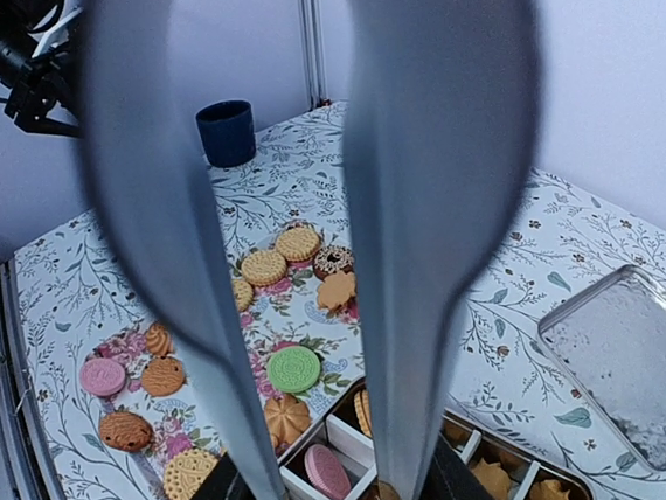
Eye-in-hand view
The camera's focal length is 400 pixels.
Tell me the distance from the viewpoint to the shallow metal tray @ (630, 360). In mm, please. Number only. 290
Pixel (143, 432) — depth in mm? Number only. 269
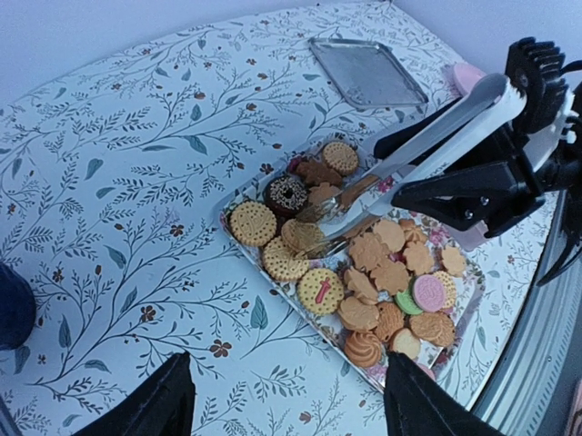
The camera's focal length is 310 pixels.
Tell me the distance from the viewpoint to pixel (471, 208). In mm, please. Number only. 190
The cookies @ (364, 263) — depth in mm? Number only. 316
